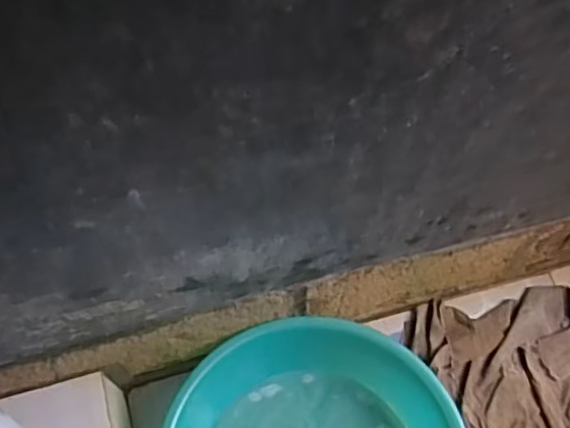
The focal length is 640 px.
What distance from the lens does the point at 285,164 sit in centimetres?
74.0

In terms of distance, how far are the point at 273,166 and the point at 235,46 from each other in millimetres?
198

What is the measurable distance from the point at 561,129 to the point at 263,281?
472 mm

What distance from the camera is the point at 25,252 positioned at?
2.368ft

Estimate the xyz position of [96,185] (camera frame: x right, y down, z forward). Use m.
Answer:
(-0.194, -0.028, 0.656)

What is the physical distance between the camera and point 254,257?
92.5 cm

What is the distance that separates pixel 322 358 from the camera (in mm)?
1237

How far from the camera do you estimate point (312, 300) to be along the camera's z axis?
113.6cm

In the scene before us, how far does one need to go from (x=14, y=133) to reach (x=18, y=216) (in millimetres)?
133

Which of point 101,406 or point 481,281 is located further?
point 481,281

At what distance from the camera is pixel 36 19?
0.474 m

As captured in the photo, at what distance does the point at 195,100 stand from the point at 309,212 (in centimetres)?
29.8

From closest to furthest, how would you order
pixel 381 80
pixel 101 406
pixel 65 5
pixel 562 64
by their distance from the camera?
pixel 65 5, pixel 381 80, pixel 562 64, pixel 101 406

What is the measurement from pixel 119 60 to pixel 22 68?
75mm

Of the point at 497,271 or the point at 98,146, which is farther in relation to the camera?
the point at 497,271

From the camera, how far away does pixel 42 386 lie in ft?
3.505

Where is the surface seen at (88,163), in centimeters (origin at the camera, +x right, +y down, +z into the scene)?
(-19.2, -4.8, 62.8)

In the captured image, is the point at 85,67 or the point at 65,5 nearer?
the point at 65,5

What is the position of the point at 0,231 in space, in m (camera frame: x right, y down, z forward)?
(-0.305, 0.019, 0.680)

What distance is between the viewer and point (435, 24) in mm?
618

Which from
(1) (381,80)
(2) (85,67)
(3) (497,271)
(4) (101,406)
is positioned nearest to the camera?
(2) (85,67)

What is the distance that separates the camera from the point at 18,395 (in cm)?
110.5

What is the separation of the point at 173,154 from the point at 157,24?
0.169 meters
